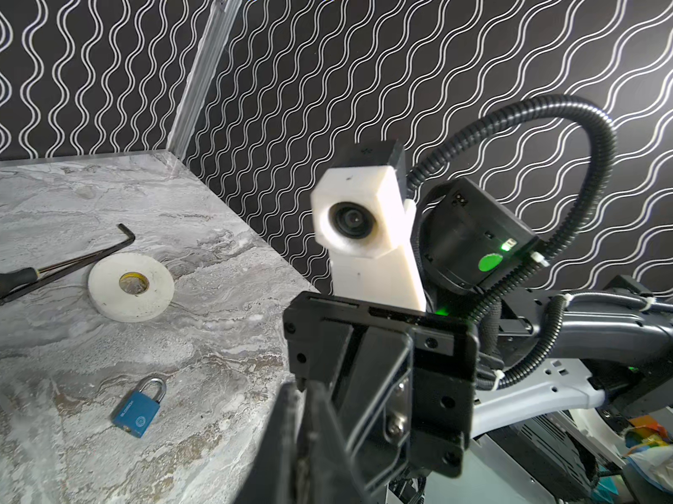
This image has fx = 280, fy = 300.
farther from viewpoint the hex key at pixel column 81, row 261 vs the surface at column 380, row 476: hex key at pixel column 81, row 261
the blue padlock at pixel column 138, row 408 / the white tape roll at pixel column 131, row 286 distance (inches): 7
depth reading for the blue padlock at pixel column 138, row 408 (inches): 13
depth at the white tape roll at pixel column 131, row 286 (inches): 16
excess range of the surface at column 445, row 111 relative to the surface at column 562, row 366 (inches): 6
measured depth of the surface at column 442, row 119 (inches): 21
